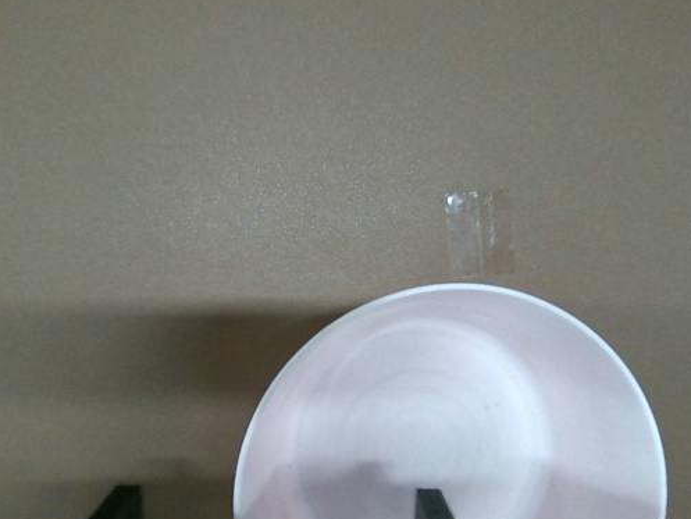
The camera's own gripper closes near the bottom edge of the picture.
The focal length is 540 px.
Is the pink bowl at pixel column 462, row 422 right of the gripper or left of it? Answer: right
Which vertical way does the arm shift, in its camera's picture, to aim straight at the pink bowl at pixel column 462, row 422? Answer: up
